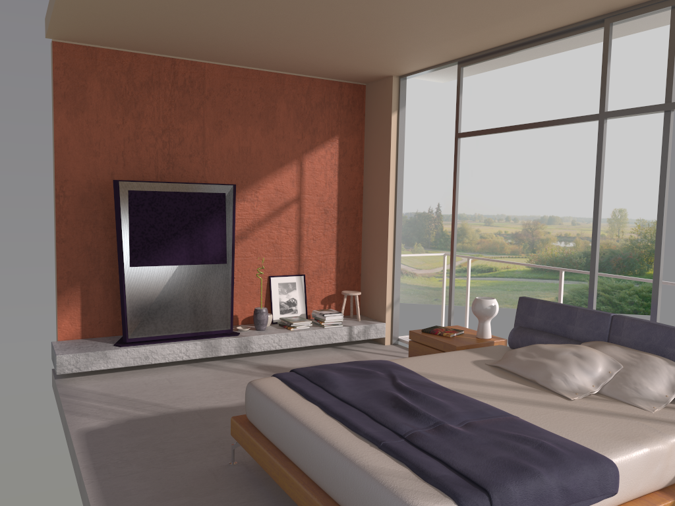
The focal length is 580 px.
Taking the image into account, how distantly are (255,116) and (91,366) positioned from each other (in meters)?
3.13

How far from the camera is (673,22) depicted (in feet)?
13.3

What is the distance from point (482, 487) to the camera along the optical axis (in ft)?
7.55

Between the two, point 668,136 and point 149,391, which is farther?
point 149,391

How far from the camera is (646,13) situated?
4.19 meters

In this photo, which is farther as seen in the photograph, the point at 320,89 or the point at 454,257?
the point at 320,89

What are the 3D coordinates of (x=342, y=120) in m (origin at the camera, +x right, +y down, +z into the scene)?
(0.06, -1.61, 7.10)

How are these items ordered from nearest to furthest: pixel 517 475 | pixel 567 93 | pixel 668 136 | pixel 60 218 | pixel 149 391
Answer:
1. pixel 517 475
2. pixel 668 136
3. pixel 149 391
4. pixel 60 218
5. pixel 567 93

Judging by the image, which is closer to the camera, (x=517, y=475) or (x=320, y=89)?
(x=517, y=475)

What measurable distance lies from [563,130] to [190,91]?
1936 centimetres

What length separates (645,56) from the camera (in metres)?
21.7

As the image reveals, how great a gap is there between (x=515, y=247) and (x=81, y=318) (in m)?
19.7

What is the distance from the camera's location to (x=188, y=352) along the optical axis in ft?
19.0

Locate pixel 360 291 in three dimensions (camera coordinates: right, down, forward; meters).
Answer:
(0.30, 0.49, 7.43)

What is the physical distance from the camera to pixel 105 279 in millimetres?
5904

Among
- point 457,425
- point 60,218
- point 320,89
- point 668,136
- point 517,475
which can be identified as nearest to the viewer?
point 517,475

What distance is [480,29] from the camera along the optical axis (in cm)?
492

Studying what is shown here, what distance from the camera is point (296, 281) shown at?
22.8 feet

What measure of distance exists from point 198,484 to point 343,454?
1.29 metres

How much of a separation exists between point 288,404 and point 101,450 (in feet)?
5.08

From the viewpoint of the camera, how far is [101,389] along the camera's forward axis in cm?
516

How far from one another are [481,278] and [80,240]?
19457mm

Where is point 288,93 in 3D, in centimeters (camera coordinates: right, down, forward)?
(-56, -184, 672)
